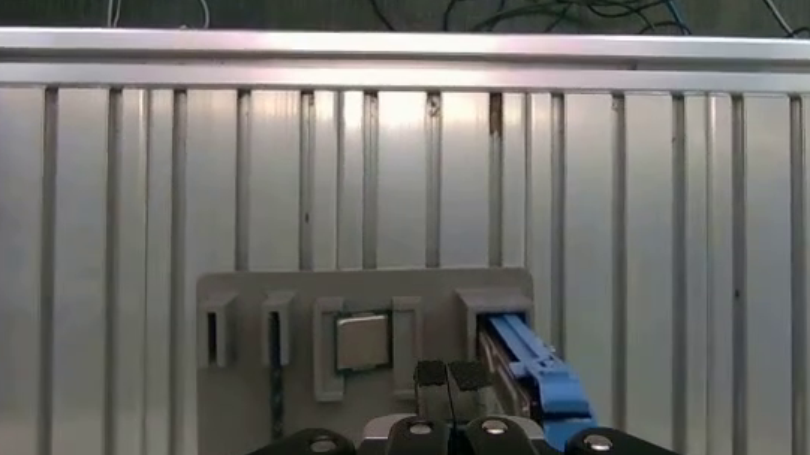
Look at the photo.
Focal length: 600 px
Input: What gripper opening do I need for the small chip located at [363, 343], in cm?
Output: Somewhere near 3.2 cm.
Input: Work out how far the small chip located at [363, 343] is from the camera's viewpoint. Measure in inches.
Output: I'd estimate 14.0 in.
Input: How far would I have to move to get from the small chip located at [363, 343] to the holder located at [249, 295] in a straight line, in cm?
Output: Just about 7.5 cm.
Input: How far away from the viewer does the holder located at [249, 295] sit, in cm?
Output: Roughly 36.2 cm.
